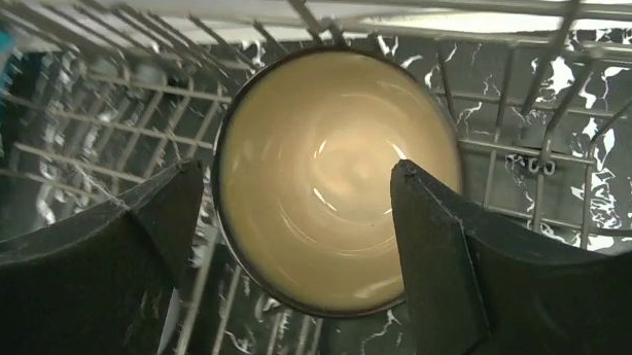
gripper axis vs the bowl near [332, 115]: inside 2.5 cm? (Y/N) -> N
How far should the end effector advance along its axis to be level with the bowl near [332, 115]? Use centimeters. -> 6.9 cm
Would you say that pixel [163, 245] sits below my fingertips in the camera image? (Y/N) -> Y
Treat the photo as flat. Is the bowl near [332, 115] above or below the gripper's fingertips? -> above
